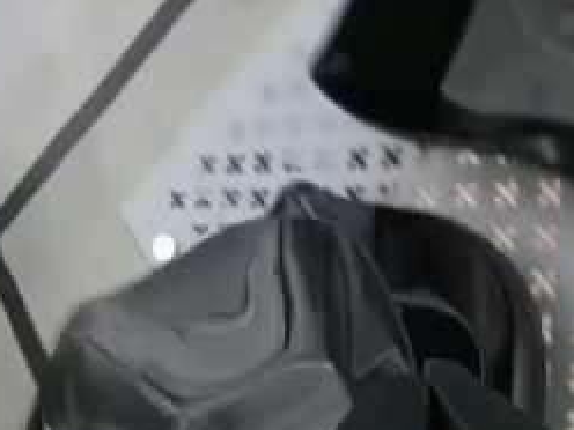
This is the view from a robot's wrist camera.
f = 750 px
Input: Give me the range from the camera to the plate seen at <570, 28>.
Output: 187 mm
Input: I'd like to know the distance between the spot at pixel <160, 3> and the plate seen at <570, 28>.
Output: 1661 mm
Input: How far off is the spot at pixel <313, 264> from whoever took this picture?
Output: 153 mm
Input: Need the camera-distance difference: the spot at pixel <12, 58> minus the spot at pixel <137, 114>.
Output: 320 mm
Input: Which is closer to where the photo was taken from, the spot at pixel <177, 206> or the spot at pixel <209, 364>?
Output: The spot at pixel <209, 364>
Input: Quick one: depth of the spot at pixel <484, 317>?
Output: 167 mm
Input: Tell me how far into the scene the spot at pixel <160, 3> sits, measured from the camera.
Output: 1752 mm
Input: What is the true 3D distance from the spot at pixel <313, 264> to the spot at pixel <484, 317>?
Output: 44 mm
